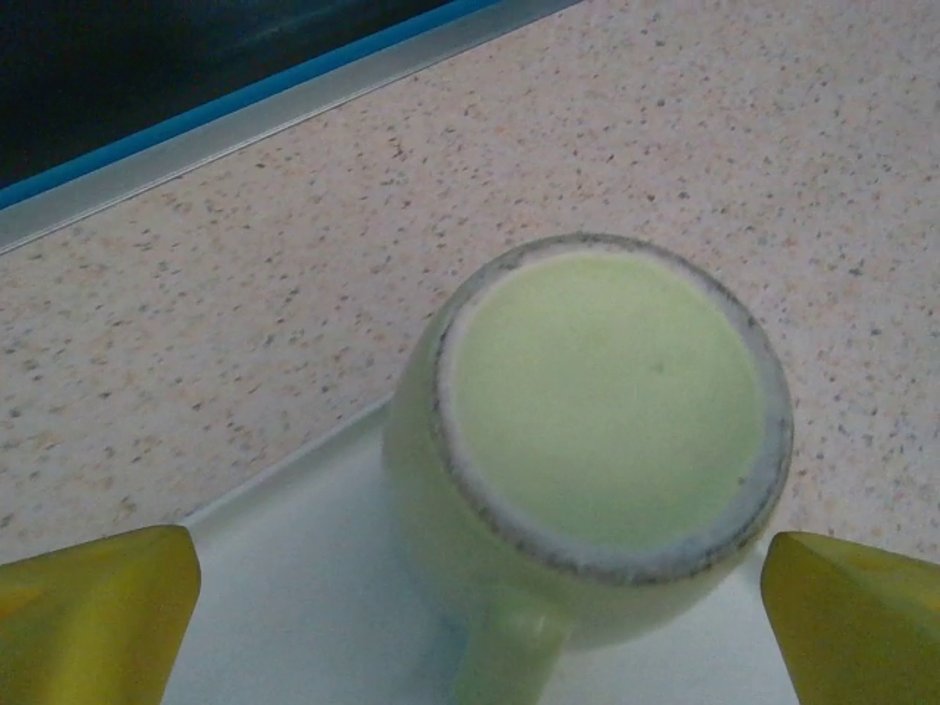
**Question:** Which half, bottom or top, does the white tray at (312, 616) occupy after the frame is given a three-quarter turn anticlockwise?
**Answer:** Top

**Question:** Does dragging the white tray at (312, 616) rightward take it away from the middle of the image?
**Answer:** No

